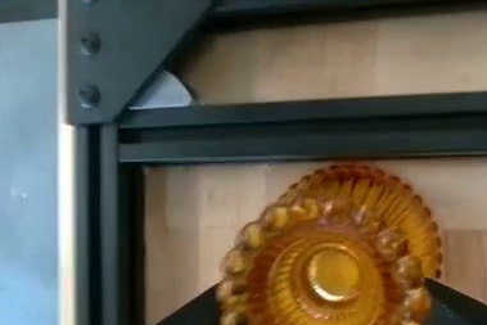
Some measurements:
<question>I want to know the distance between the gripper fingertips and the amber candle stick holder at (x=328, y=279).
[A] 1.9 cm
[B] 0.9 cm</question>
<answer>[A]</answer>
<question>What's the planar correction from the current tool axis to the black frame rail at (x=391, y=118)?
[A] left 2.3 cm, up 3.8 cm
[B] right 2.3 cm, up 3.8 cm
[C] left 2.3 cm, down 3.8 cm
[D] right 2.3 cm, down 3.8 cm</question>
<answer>[B]</answer>
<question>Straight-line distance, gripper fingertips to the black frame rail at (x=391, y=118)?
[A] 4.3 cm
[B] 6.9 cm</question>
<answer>[B]</answer>
